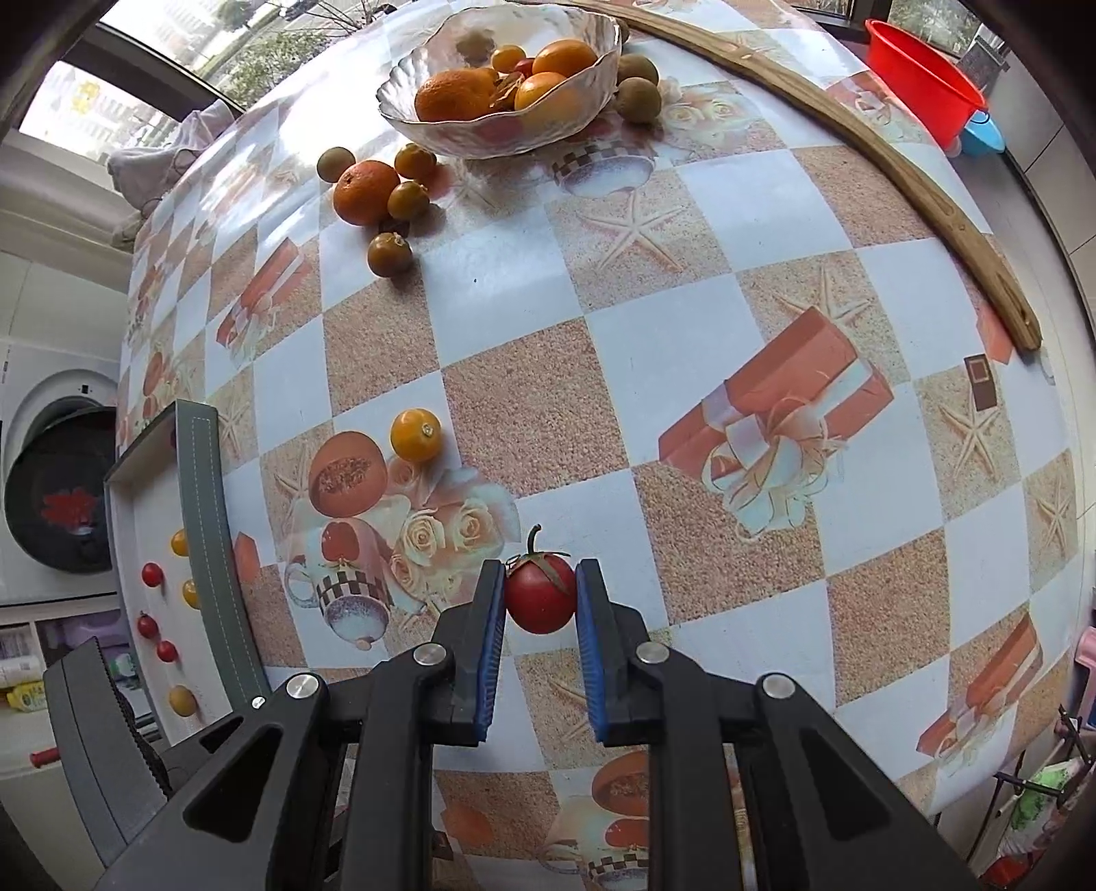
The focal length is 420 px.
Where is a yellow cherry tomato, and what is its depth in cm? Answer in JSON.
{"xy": [416, 428], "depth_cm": 16.1}
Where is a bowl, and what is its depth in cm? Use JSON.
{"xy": [561, 116], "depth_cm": 13.6}
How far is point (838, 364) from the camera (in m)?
0.133
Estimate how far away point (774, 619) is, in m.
0.137
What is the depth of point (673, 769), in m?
0.050
